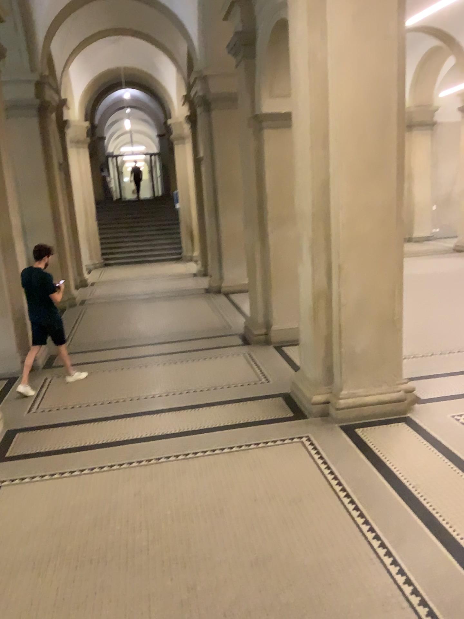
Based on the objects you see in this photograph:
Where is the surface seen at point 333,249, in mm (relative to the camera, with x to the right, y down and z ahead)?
(913, -532, 4656)

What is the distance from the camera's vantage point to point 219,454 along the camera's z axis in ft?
14.6

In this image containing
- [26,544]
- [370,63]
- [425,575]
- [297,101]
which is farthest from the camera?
[297,101]

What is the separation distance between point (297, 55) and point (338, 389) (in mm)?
3126

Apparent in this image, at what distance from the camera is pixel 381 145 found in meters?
4.53

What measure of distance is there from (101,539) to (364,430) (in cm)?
250

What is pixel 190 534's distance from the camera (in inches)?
135

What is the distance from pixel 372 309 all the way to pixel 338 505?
76.1 inches

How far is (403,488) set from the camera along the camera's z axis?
3787 millimetres

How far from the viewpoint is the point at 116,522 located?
142 inches

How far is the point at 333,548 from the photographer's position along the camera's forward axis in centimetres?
321

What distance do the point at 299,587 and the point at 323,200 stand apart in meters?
3.13

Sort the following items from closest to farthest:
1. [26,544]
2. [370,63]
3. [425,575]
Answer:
1. [425,575]
2. [26,544]
3. [370,63]

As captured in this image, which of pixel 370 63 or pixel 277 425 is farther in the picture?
pixel 277 425

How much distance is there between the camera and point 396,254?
4.77 meters

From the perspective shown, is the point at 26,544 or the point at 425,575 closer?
the point at 425,575

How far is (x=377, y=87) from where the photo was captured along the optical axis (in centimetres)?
440

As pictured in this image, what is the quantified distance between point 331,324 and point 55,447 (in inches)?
110

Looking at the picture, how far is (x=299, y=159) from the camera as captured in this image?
4.77 metres

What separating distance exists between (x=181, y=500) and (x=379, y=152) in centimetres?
335

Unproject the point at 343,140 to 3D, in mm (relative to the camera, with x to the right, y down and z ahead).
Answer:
(961, -1459, 4469)

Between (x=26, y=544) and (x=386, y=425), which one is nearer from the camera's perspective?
(x=26, y=544)

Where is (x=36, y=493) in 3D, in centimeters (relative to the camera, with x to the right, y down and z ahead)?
(-155, 146, 403)
